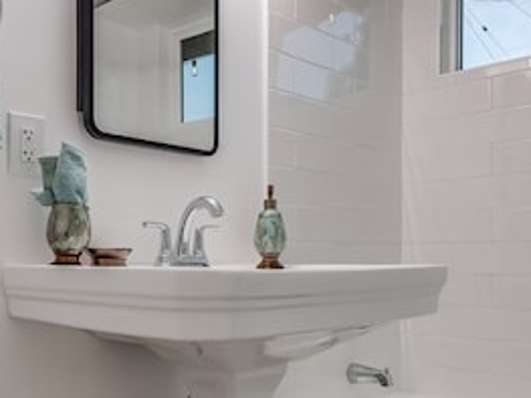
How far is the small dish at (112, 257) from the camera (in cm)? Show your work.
Edges: (88, 253), (131, 253)
Actual span: about 9.3 cm
Span in the image = 131 - 88 = 43 px
Focal length: about 580 px
Depth = focal length * actual span / span in the image = 580 * 9.3 / 43 = 125.4 cm
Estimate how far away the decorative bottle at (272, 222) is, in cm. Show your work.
Edges: (270, 184), (270, 269)
Actual span: about 18.9 cm
Span in the image = 269 - 184 = 85 px
Depth = focal length * actual span / span in the image = 580 * 18.9 / 85 = 129.0 cm
